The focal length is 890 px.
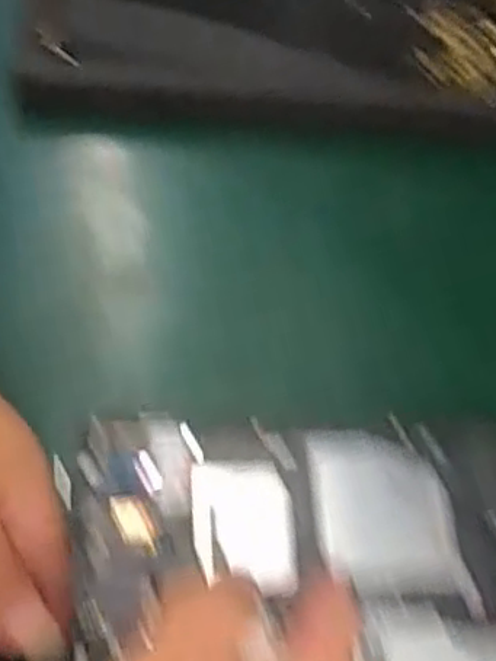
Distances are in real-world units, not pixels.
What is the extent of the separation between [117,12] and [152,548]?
9.51 inches

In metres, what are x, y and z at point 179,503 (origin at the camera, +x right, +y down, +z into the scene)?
(-0.022, 0.054, 0.290)

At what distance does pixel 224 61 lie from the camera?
1.258ft

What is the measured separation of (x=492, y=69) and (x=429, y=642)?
24.3 cm

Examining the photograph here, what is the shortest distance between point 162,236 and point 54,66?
0.292 feet

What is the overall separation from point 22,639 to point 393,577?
0.112 m

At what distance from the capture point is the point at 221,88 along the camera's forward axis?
0.377m

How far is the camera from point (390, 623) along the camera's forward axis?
285 millimetres

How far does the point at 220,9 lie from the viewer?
0.401m

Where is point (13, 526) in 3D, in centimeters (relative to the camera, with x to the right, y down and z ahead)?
(-7.0, 5.7, 26.9)

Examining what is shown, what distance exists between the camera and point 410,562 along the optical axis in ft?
0.944

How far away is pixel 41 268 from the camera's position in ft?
1.277

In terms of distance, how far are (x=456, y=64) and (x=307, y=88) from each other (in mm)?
69

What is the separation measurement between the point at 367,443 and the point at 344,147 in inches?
5.70

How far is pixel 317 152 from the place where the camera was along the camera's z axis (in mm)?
390

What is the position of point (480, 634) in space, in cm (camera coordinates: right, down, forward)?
(6.9, 9.0, 28.8)

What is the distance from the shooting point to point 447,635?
287mm

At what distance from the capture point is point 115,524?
285 millimetres
